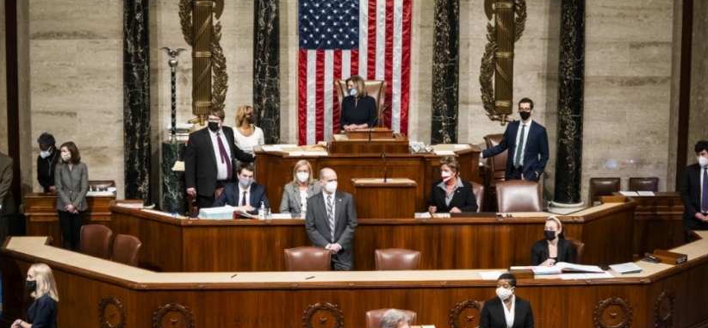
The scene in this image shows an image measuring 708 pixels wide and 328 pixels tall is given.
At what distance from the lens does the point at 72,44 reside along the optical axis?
51.3ft

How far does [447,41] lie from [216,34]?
321 centimetres

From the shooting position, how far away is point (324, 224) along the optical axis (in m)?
11.0

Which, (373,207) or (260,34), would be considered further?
(260,34)

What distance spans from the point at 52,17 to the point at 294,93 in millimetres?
3476

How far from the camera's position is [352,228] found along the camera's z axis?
11.1m

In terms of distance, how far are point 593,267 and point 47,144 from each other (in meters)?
6.49

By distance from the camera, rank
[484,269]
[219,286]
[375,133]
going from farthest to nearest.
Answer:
[375,133] → [484,269] → [219,286]

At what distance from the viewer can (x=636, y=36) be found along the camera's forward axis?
52.9ft

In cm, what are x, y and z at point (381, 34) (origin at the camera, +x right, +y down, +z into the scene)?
(39, -183, 1613)

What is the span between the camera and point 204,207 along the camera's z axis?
512 inches

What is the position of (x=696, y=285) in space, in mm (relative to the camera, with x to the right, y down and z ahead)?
(3209, 1138, 10759)

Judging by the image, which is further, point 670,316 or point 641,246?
point 641,246

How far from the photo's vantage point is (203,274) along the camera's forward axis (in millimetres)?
9910

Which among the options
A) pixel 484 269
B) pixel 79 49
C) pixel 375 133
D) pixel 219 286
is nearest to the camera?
pixel 219 286

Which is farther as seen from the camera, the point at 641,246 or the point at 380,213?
the point at 641,246

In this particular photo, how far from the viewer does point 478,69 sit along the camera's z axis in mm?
16443

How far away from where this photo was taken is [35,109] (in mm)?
15651

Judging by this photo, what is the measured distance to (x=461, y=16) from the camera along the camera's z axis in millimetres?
16380

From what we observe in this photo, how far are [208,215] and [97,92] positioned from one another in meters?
5.03

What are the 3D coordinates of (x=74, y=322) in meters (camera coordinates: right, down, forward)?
(-2.47, 1.40, 10.12)

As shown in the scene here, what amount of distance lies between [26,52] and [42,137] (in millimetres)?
2982

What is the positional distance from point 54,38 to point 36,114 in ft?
3.53
